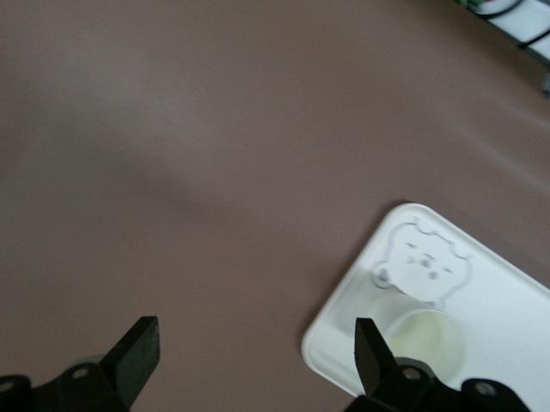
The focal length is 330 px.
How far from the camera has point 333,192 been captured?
0.37 m

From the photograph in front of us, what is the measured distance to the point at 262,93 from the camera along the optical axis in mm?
366

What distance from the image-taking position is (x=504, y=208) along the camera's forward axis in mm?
370

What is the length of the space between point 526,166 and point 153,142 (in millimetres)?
416

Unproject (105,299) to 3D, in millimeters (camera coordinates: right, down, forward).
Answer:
(-197, 103, 377)

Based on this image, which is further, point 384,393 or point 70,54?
point 70,54

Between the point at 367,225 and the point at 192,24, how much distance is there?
0.29 meters

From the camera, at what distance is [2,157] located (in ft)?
1.21

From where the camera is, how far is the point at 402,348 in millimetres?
362

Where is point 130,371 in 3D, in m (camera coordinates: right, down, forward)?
(-0.055, 0.061, 0.124)

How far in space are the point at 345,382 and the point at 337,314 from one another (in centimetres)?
7.8

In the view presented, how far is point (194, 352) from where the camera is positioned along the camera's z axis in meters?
0.38

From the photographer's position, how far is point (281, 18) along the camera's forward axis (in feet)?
1.19

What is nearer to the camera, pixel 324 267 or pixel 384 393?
pixel 384 393

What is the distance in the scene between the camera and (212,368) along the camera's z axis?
1.249ft

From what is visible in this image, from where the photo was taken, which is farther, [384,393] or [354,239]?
[354,239]

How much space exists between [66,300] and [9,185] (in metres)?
0.14

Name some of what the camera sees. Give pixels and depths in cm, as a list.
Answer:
- tray (507, 292): 37.1 cm
- cup (426, 340): 35.8 cm
